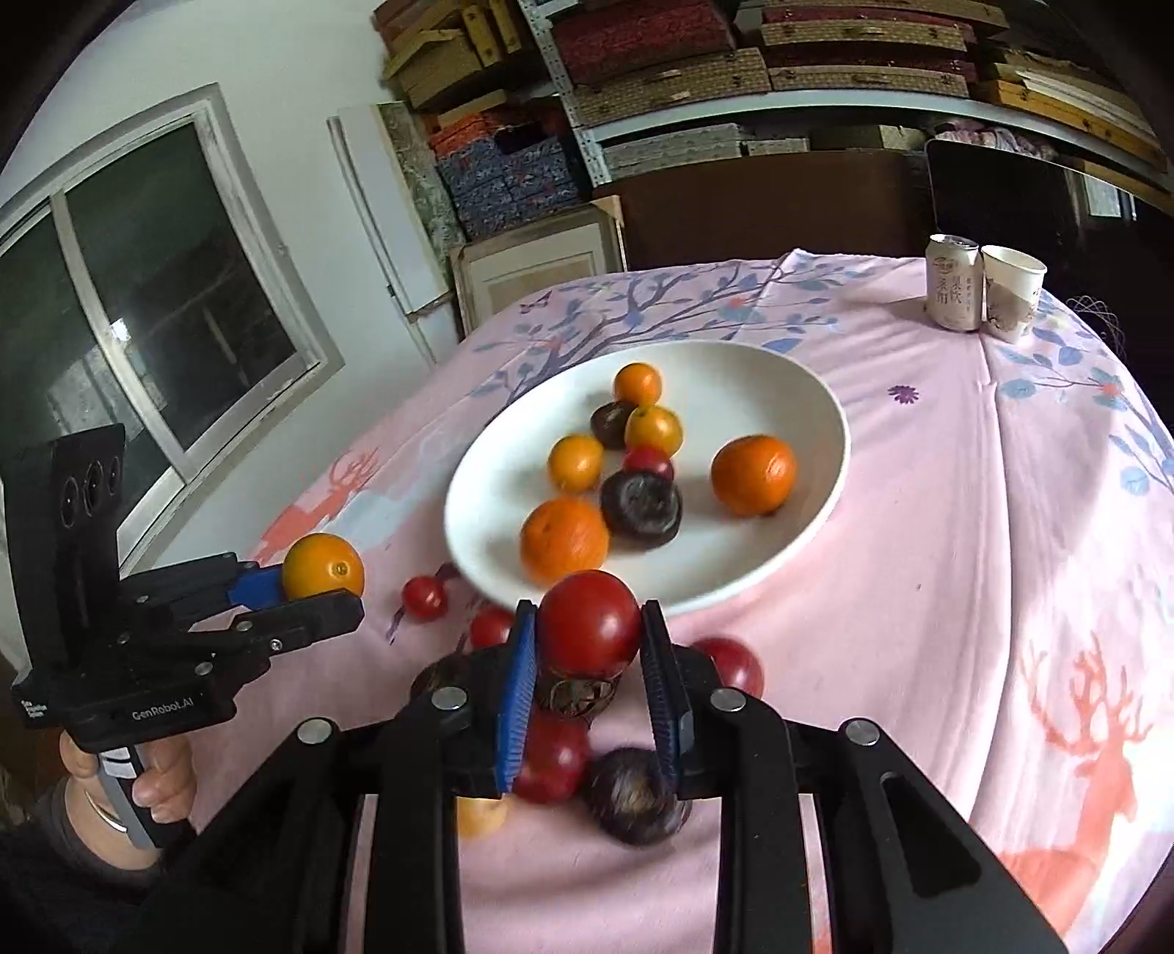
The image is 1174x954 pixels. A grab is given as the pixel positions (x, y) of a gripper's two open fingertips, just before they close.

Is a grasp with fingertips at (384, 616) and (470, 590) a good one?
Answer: No

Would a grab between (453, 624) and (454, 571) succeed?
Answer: No

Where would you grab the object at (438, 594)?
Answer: [[424, 646], [430, 568]]

